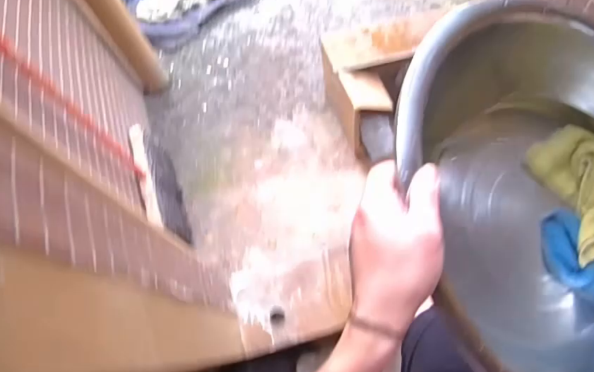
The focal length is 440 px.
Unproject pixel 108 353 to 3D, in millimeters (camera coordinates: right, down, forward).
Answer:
(-212, 188, 435)

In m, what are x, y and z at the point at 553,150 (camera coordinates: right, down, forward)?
(0.319, -0.053, 0.470)

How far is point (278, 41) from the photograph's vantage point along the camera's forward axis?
6.080 feet

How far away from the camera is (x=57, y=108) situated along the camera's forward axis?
34.52 inches

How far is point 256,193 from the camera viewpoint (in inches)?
62.89

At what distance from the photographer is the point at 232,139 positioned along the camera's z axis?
1.680m

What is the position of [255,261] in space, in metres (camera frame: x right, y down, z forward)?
(-0.144, 0.264, 1.500)

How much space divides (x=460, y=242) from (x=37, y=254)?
1.446ft

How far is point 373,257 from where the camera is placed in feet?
0.949

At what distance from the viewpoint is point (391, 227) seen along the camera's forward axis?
0.968ft

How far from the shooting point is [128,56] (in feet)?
5.016

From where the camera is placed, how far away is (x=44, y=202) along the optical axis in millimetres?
399

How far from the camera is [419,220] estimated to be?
29.3 cm
